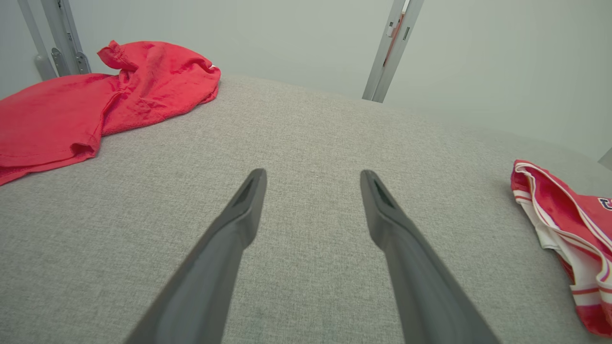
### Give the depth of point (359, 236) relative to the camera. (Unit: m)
0.209 m

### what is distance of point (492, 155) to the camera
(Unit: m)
0.369 m

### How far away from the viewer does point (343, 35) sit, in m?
0.699 m

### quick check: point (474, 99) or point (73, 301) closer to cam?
point (73, 301)

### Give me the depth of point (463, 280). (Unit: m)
0.197 m

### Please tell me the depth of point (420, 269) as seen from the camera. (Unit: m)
0.062 m

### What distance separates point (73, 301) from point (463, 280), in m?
0.297 m

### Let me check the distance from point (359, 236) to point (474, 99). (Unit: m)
0.840 m

